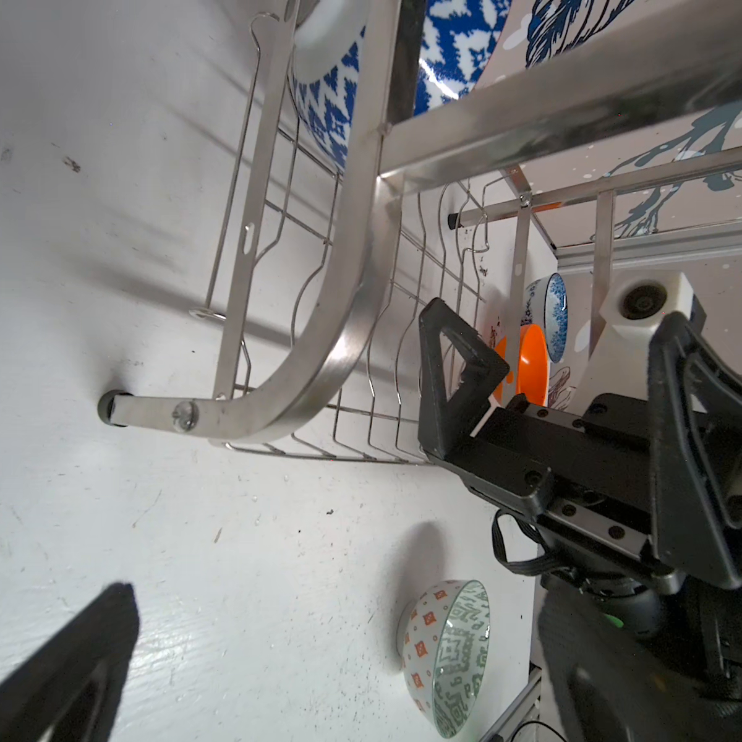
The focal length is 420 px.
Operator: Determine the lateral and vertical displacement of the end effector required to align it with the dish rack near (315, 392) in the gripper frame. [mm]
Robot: You'd go 4 millimeters left and 33 millimeters up.
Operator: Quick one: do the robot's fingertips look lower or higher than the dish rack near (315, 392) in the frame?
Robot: The robot's fingertips are lower in the frame.
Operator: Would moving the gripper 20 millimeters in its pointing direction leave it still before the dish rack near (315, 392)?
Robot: Yes.
